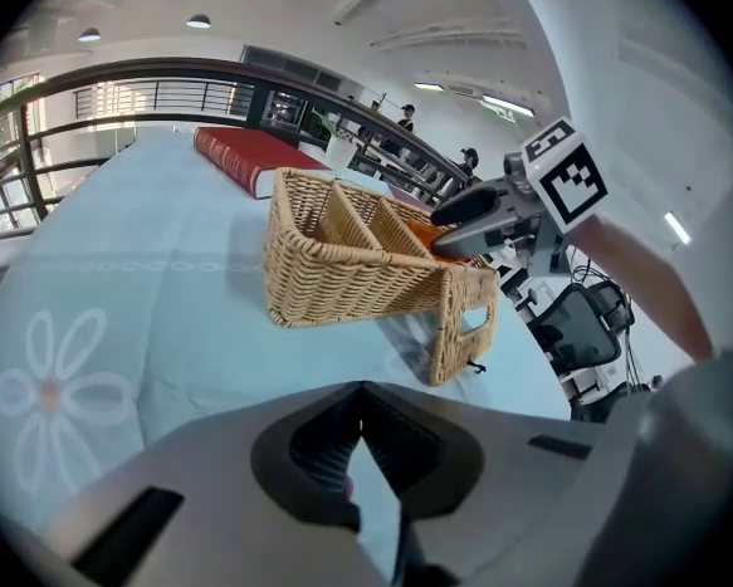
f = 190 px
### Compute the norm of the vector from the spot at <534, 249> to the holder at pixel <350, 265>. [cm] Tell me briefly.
roughly 20.1 cm

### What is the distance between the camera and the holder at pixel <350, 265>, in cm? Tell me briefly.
Maybe 12.2 cm.

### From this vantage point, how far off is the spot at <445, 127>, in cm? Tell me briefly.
About 412.1 cm from the camera.

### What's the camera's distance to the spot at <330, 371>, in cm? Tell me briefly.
15.1 cm.

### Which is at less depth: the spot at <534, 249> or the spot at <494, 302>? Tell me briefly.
The spot at <534, 249>, by the look of it.

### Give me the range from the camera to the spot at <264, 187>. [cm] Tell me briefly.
About 24.2 cm from the camera.

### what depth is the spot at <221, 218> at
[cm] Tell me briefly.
The spot at <221, 218> sits about 19.2 cm away.

